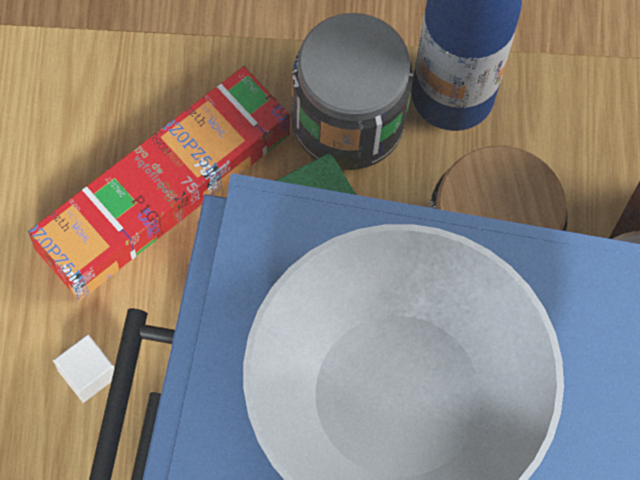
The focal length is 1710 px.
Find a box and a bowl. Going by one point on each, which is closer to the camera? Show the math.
Box: pixel (160, 182), depth ~ 114.2 cm
Bowl: pixel (403, 362), depth ~ 78.4 cm
Depths: 78.4 < 114.2
Closer: bowl
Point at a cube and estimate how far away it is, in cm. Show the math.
Location: (85, 368)
Edges: (69, 348), (101, 388)
Apparent size = sqrt((101 - 69)**2 + (388 - 348)**2) = 51 px
Actual size ~ 3.4 cm
Depth = focal length * actual size / apparent size = 1710 * 3.4 / 51 = 114.0 cm
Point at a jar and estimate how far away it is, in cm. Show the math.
Location: (351, 90)
Edges: (292, 91), (410, 91)
Apparent size = 410 - 292 = 118 px
Actual size ~ 7.8 cm
Depth = focal length * actual size / apparent size = 1710 * 7.8 / 118 = 113.0 cm
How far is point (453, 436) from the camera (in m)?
0.772
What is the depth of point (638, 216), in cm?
109.5
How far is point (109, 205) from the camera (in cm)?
113.6
